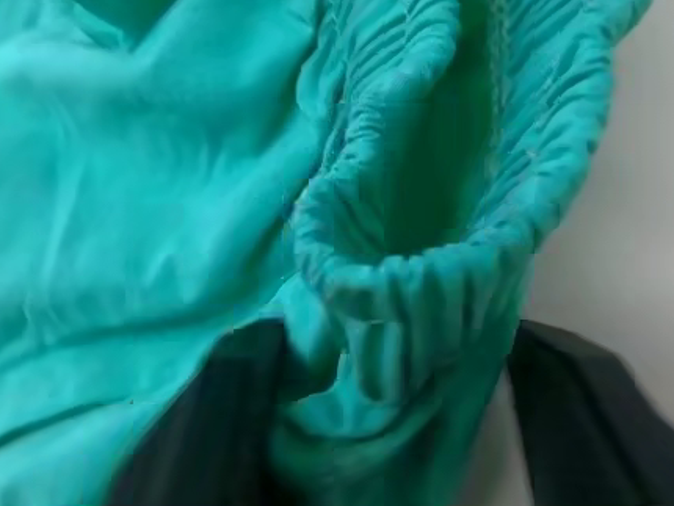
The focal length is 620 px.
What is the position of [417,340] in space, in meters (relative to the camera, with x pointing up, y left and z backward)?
(-0.010, -0.009, -0.069)

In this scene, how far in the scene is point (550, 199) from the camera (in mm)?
67

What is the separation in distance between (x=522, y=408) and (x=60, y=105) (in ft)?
0.351

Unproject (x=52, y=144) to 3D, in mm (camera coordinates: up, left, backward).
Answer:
(23, 60, -130)

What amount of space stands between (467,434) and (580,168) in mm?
37

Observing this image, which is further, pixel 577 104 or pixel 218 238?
pixel 218 238

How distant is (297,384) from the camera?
81mm

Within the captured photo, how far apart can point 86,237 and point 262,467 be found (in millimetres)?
69

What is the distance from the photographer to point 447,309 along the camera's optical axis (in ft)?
0.220

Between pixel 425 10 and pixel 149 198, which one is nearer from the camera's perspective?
pixel 425 10

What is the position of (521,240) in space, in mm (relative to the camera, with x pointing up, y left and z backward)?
(1, -20, -66)

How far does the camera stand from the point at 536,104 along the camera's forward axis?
76 millimetres

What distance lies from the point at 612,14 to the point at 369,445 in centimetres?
5.8

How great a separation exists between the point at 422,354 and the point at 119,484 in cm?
3.6

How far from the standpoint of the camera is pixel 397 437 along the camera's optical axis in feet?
0.244

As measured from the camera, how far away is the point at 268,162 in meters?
0.110

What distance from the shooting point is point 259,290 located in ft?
0.362

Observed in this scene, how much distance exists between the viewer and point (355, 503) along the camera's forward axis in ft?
0.258

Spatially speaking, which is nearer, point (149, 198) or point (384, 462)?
point (384, 462)

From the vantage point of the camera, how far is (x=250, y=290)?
0.364 feet
